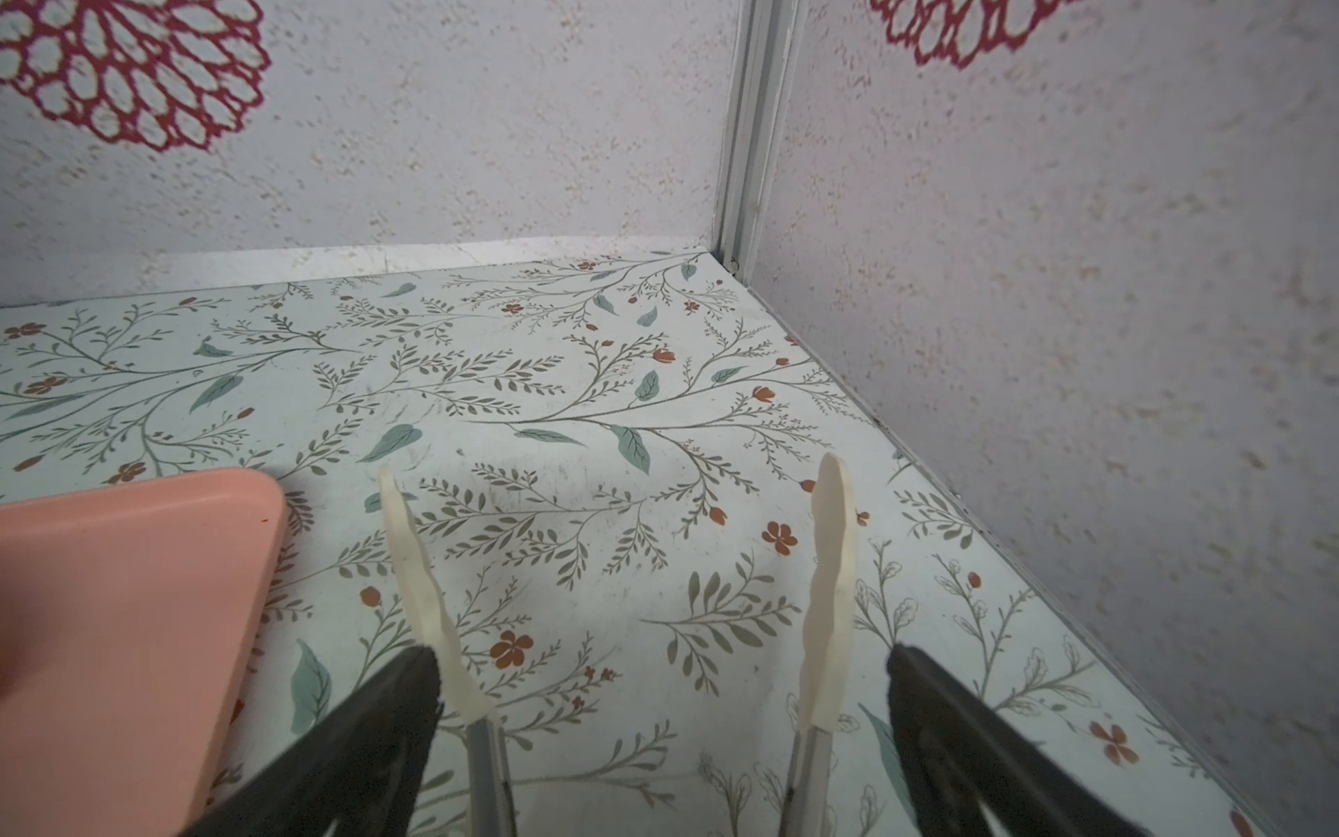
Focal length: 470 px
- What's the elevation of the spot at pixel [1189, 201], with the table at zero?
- 14.0 cm.
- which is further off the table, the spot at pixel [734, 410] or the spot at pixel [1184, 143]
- The spot at pixel [1184, 143].
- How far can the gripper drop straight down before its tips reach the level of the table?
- 8.8 cm.
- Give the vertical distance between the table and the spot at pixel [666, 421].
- 0.0 cm.
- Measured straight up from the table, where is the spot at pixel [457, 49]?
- 14.1 cm.
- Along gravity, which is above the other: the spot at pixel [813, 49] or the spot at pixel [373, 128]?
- The spot at pixel [813, 49].
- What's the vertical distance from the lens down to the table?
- 18.8 cm.
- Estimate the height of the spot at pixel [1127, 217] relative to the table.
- 12.8 cm.
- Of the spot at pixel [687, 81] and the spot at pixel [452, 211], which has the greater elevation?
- The spot at pixel [687, 81].
